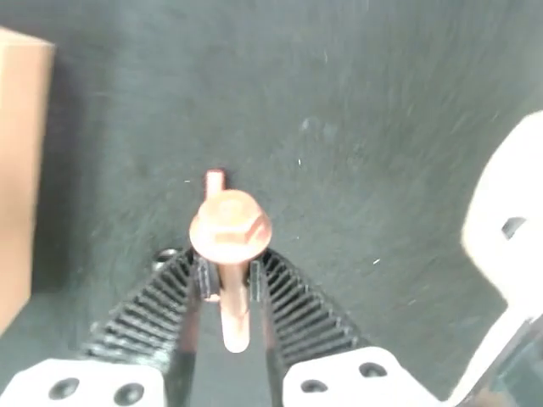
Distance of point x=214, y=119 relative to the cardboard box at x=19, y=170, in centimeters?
The actual distance between the cardboard box at x=19, y=170 and point x=214, y=119 is close to 9.8 cm.
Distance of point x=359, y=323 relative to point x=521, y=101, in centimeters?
The actual distance between point x=521, y=101 and point x=359, y=323 is close to 14.9 cm.
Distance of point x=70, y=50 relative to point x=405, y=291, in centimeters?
The actual distance between point x=405, y=291 and point x=70, y=50 is close to 22.3 cm.
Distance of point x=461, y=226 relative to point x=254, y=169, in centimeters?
The actual distance between point x=254, y=169 and point x=461, y=226 is close to 11.8 cm.
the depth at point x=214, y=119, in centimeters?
Point x=214, y=119 is at a depth of 20.0 cm.
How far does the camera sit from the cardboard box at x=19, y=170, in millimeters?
The depth of the cardboard box at x=19, y=170 is 188 mm.
